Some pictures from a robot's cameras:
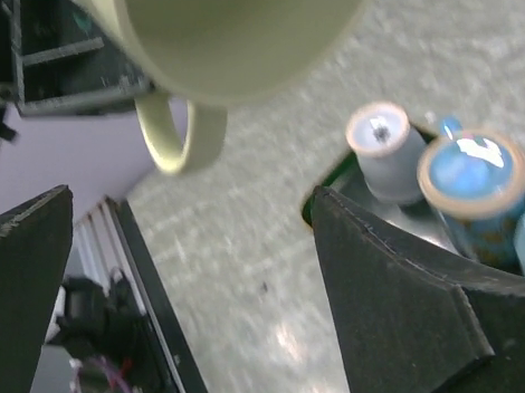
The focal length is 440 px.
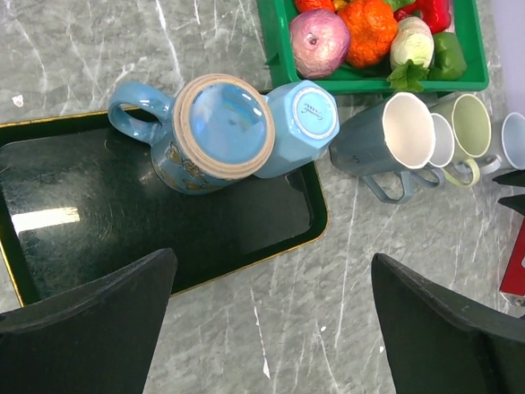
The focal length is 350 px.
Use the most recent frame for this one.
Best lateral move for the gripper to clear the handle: right.
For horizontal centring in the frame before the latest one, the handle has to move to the right.
